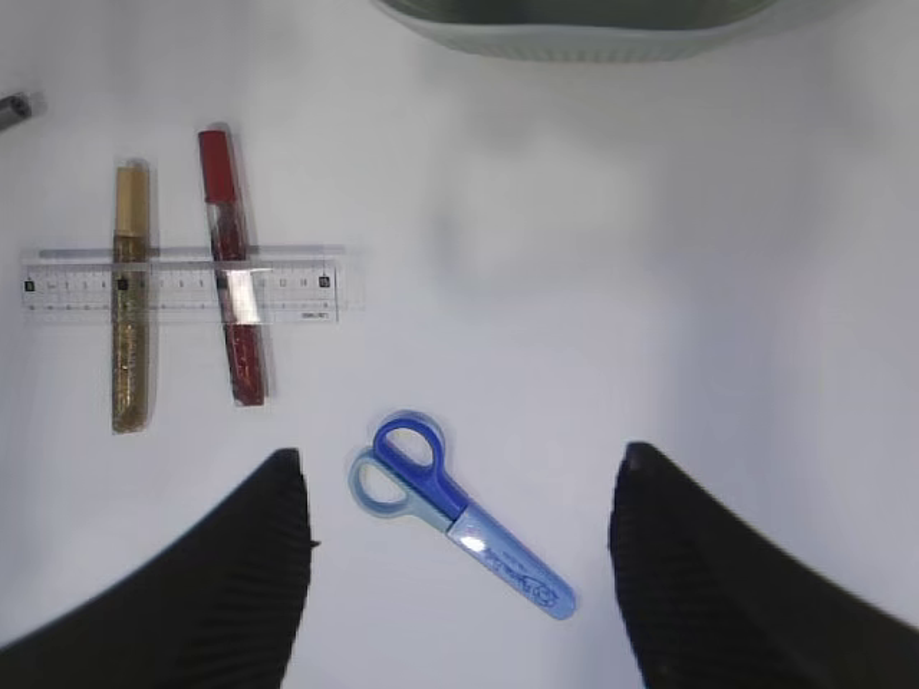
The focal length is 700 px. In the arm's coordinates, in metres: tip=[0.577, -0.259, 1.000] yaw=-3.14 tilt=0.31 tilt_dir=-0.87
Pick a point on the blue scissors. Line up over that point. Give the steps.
Blue scissors: pixel (457, 508)
Where the gripper would land: (537, 291)
Offset right in the picture ≈ -0.035 m
Offset up in the picture ≈ -0.103 m
Picture right, in the arm's axes = (cos(yaw), sin(yaw)) = (cos(-3.14), sin(-3.14)) = (-1.000, -0.002)
Picture up, in the arm's axes = (-sin(yaw), cos(yaw)) = (0.002, -1.000)
Move = offset right · picture right + offset up · picture up = -0.035 · (-1.000, -0.002) + (-0.103) · (0.002, -1.000) = (0.035, 0.103) m
Target = tip + move = (0.577, -0.259) + (0.035, 0.103) = (0.612, -0.156) m
Distance to move = √(0.035² + 0.103²) = 0.109 m
Lined up before the move (within 0.02 m)? 0.109 ≥ 0.02, so no
